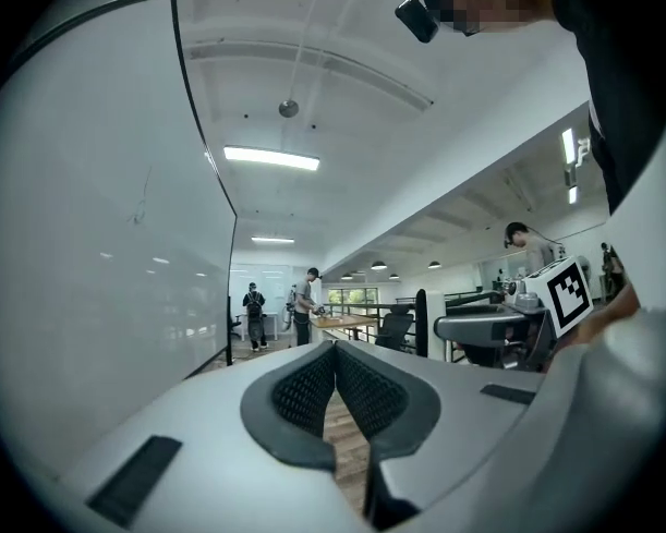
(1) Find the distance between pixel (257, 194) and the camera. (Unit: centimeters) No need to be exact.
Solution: 374 cm
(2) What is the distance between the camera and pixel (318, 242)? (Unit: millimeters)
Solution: 6414 mm
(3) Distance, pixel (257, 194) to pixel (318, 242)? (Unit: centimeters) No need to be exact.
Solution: 312 cm
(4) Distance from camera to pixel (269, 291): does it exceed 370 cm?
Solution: Yes
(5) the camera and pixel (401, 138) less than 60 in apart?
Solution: No
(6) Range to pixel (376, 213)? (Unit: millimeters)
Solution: 3035 mm
